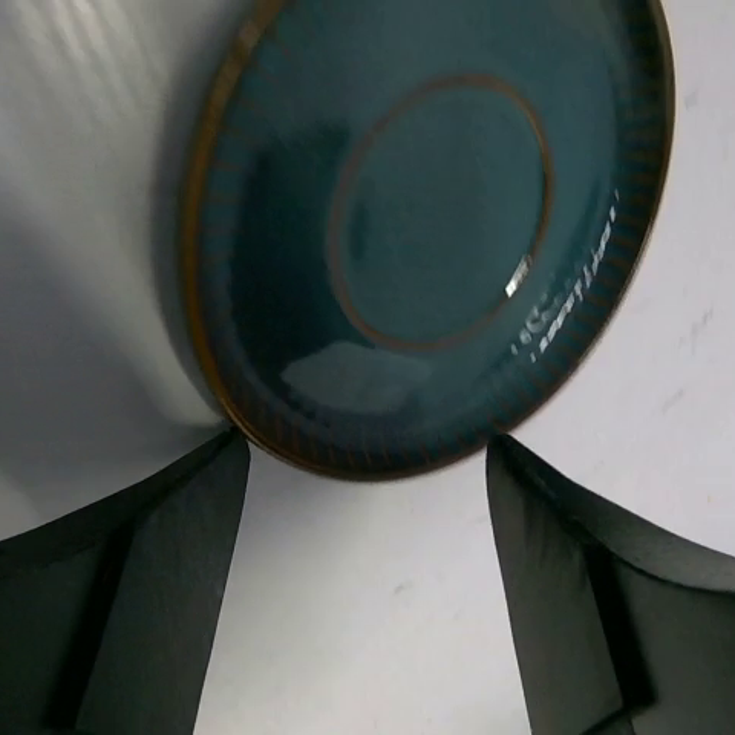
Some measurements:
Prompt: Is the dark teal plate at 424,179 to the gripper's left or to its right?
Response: Going by the photo, right.

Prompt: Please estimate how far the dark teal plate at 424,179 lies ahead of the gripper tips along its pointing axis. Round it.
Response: That'd be 4 cm.

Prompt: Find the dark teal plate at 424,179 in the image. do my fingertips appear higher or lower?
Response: In the image, the fingertips appear lower than the dark teal plate at 424,179.

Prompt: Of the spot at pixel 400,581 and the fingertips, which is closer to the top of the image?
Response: The fingertips are nearer the top of the image than the spot at pixel 400,581.

